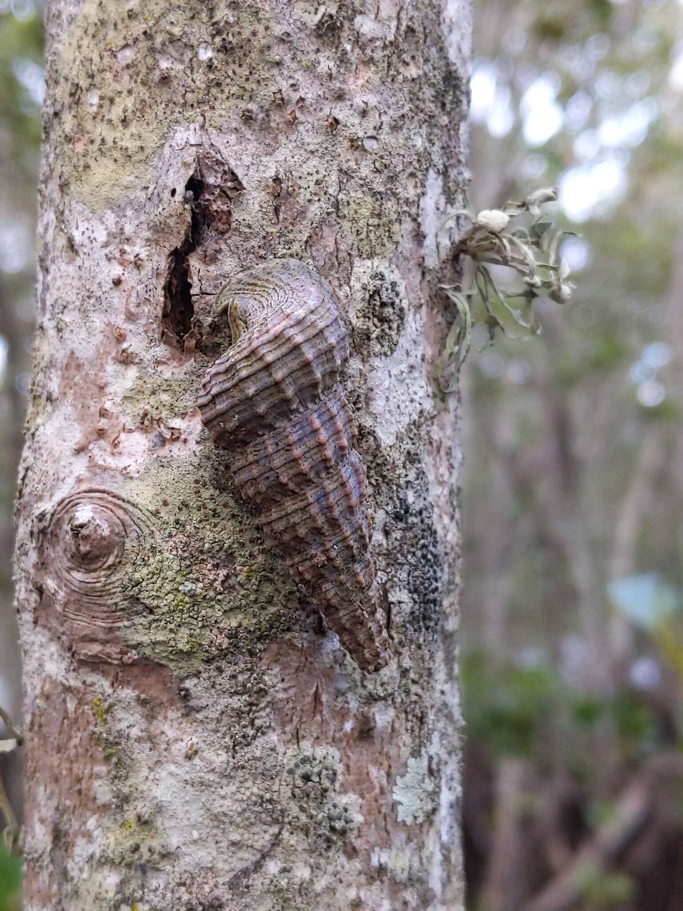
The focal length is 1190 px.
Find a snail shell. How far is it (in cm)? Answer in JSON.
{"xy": [297, 442], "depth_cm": 14.3}
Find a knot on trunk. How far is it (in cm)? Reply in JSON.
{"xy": [92, 571], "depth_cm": 14.5}
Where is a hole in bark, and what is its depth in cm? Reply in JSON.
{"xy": [181, 275], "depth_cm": 15.3}
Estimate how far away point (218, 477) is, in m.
0.149
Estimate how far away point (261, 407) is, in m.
0.142
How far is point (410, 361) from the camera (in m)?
0.158
